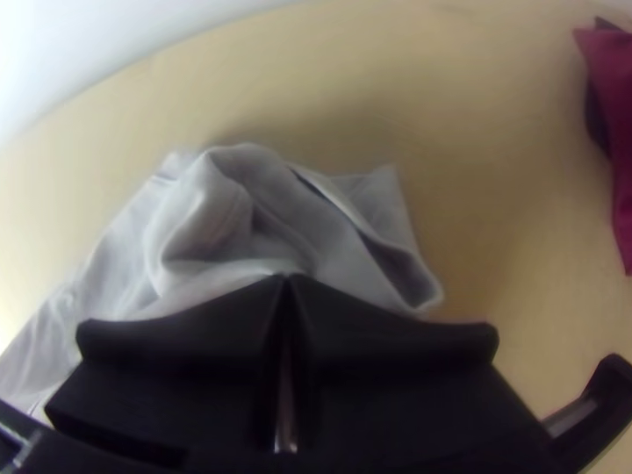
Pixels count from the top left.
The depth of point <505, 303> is 5.6 inches.
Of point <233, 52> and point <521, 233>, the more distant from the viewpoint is point <233, 52>.
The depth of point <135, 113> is 8.8 inches.
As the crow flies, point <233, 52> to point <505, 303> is 10.5 inches.
